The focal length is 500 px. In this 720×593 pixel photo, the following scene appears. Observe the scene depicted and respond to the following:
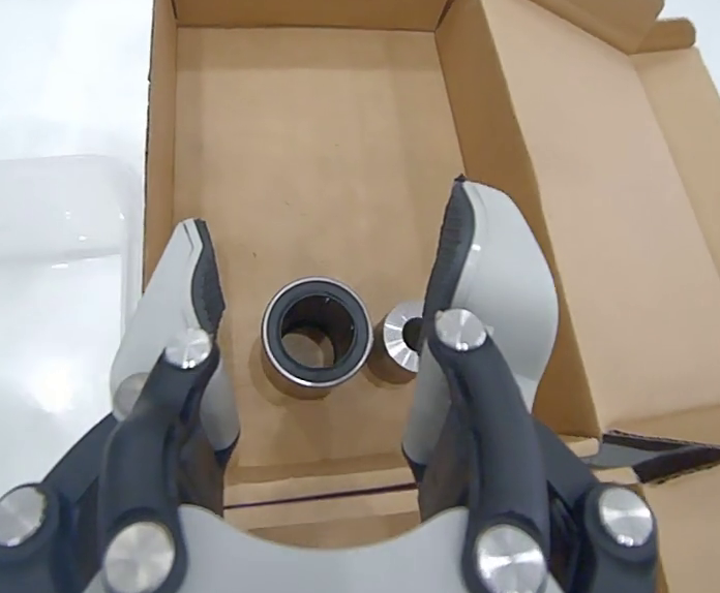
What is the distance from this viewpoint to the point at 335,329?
271 mm

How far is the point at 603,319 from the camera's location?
276 mm

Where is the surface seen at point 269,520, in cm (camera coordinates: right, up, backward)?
(-3.8, -9.2, -21.6)

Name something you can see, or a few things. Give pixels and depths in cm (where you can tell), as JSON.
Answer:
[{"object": "black-rimmed ring", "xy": [311, 337]}, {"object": "small metal bush", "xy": [400, 346], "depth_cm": 26.1}]

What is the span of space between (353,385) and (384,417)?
1.01 inches

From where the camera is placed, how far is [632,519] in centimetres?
7.5

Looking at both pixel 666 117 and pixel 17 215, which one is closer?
pixel 17 215

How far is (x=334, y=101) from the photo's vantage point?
1.137 feet

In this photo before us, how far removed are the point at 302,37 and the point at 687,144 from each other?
13.42 inches

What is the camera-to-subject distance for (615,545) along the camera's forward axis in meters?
0.072

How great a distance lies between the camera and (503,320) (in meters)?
0.100

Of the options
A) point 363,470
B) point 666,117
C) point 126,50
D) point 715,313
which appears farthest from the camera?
point 666,117

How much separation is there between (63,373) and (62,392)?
1.0cm

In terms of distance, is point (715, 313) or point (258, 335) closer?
point (258, 335)

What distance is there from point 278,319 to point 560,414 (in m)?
0.160

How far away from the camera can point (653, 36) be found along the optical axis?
41.1cm

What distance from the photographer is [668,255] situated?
345 millimetres

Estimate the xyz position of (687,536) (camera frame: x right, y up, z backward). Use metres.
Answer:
(0.160, -0.118, -0.254)
